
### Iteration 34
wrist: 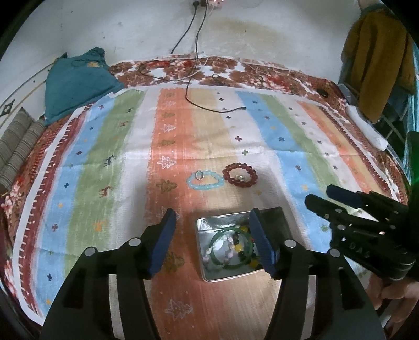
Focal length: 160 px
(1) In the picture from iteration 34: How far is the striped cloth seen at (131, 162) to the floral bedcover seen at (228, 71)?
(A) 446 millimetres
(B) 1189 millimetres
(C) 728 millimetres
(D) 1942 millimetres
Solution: C
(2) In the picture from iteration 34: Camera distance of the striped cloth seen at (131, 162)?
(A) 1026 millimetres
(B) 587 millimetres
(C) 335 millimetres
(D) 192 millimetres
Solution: C

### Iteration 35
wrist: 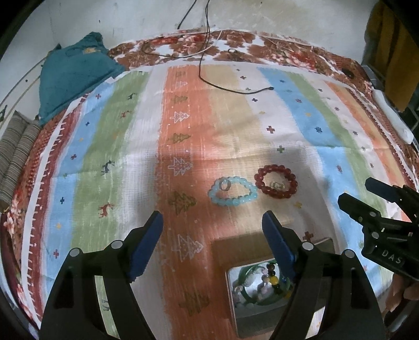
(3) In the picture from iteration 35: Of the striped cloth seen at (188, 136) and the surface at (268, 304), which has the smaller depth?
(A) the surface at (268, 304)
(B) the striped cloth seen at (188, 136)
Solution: A
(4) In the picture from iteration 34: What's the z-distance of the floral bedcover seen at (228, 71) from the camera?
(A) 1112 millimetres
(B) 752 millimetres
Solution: B
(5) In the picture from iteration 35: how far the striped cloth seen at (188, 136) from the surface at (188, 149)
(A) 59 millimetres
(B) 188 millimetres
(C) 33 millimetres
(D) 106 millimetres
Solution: C
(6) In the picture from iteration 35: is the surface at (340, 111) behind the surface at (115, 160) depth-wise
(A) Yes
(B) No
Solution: A
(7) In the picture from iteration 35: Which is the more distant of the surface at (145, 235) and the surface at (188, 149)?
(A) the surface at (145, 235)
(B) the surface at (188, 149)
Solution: B
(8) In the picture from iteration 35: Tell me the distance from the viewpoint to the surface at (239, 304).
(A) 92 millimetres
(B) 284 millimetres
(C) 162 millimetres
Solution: C
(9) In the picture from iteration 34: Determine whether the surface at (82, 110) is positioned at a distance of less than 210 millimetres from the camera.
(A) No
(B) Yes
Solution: A
